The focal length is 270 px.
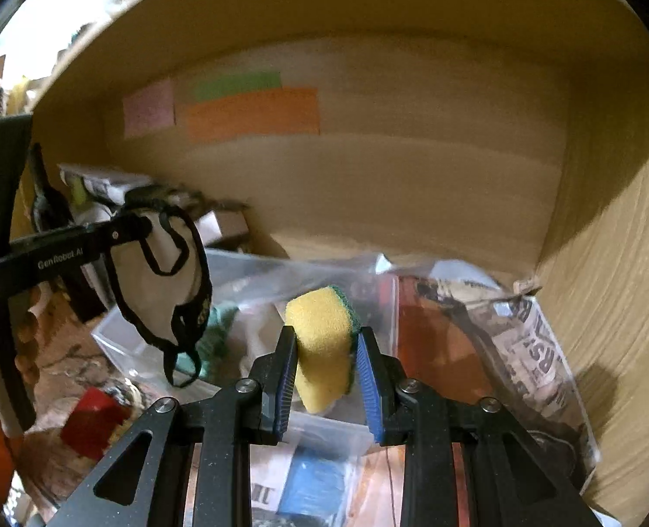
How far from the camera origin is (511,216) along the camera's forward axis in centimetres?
27.5

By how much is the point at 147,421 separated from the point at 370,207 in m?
0.32

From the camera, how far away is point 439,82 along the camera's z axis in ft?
0.74

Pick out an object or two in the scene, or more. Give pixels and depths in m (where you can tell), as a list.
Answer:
- clear plastic bin [332, 427]
- black-trimmed cloth mask [160, 281]: 0.183 m
- yellow sponge [321, 340]: 0.111 m

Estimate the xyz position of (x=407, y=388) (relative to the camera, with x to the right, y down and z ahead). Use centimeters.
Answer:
(2.5, 3.8, 7.2)

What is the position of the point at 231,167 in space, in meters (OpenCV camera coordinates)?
(-0.133, -0.138, 0.352)

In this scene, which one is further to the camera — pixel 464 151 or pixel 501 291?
pixel 501 291

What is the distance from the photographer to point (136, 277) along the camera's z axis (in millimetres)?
168

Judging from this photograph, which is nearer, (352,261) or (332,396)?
(332,396)

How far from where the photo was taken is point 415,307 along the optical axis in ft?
1.10

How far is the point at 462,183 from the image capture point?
10.99 inches

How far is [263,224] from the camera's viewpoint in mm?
387

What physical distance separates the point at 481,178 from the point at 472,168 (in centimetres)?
1.7

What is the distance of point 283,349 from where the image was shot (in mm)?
98

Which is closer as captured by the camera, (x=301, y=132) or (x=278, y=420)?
(x=278, y=420)

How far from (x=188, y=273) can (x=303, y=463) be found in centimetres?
17.8

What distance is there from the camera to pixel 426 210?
0.31 meters

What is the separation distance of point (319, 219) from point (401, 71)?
218 mm
